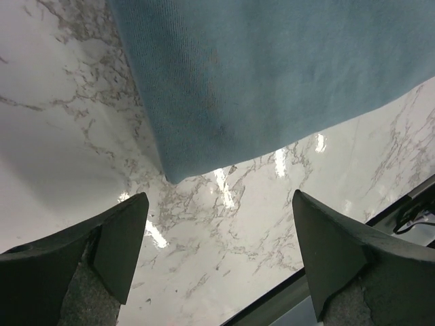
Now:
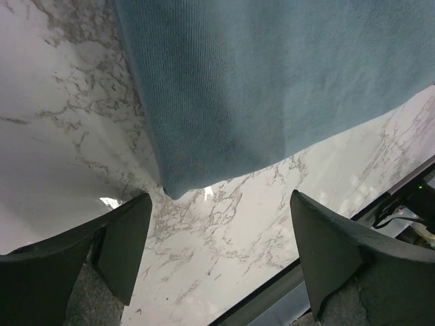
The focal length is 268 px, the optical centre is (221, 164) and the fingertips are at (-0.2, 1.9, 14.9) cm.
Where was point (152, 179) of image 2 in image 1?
[154, 167]
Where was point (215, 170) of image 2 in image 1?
[209, 155]
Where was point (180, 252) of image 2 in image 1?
[186, 242]
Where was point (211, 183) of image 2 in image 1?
[208, 170]
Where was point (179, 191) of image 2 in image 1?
[178, 176]
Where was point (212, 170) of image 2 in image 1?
[206, 155]
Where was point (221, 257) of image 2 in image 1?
[229, 251]
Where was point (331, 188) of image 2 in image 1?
[341, 187]
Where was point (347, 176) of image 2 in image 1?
[358, 176]
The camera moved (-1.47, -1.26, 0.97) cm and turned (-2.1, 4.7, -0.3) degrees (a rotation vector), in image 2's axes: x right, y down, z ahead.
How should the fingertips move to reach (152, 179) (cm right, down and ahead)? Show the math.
In image 1: (154, 167)
Lens distortion: small
Corrected for the turn = (154, 167) rotated by (2.1, -4.7, 0.3) degrees = (130, 157)
Parallax in x = 130 - 152 = -22 px
Pixels from centre = 130 - 221 = -91 px
Depth = (focal length × move right - pixels from centre × move ahead) / parallax = (268 × (-1.47) - (-91) × 0.97) / (-22) = (-393.96 - (-88.27)) / (-22) = -305.69 / (-22) = 13.9 cm
Right of the camera = (x - centre x) × depth / focal length = (152 - 221) × 13.9 / 268 = -3.6 cm
Down from the camera = (y - centre y) × depth / focal length = (179 - 164) × 13.9 / 268 = 0.8 cm
From the fingertips = (right, down, depth) - fingertips = (-3.6, 0.8, 13.9) - (-0.2, 1.9, 14.9) = (-3.4, -1.1, -1.0) cm
Between the fingers? maybe
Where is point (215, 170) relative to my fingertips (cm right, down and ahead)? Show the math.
In image 1: (209, 155)
Lens distortion: small
Corrected for the turn = (209, 155) rotated by (2.1, -4.7, 0.3) degrees = (187, 145)
Parallax in x = 187 - 215 = -28 px
Pixels from centre = 187 - 221 = -34 px
Depth = (focal length × move right - pixels from centre × move ahead) / parallax = (268 × (-1.47) - (-34) × 0.97) / (-28) = (-393.96 - (-32.98)) / (-28) = -360.98 / (-28) = 12.9 cm
Right of the camera = (x - centre x) × depth / focal length = (215 - 221) × 12.9 / 268 = -0.3 cm
Down from the camera = (y - centre y) × depth / focal length = (170 - 164) × 12.9 / 268 = 0.3 cm
From the fingertips = (right, down, depth) - fingertips = (-0.3, 0.3, 12.9) - (-0.2, 1.9, 14.9) = (-0.1, -1.6, -2.0) cm
Between the fingers? no
